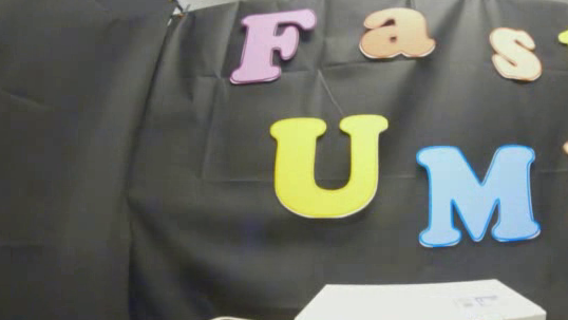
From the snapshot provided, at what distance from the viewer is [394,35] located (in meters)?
1.080

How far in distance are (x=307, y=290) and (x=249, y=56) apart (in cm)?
92.2

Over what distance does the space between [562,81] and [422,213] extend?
0.752 m

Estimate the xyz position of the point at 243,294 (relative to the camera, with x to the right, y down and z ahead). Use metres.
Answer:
(-0.138, 0.429, 0.907)

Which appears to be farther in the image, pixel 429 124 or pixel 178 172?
pixel 178 172

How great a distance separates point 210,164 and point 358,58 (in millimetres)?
621

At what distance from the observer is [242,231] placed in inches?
37.32

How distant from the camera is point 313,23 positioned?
1186 millimetres

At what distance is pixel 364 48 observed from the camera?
109.1 cm

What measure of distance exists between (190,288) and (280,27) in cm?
108.8

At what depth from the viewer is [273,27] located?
48.49 inches

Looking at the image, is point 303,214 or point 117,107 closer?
point 303,214

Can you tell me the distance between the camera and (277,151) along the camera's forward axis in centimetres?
100.8

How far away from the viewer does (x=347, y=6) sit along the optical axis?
1.187 meters

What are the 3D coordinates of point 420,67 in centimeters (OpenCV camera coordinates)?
(43.0, -35.6, 100.4)

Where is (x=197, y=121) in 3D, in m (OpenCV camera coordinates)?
(-0.293, -0.142, 1.103)

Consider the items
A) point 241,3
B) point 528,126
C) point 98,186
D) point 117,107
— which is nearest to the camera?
point 528,126

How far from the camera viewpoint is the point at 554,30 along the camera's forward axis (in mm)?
917

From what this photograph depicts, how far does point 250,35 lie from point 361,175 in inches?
30.46

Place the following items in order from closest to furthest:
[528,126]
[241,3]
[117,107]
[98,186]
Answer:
[528,126], [98,186], [117,107], [241,3]

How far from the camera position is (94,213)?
0.915 meters

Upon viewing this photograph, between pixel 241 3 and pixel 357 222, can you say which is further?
pixel 241 3

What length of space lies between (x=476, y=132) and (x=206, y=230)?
2.865 ft
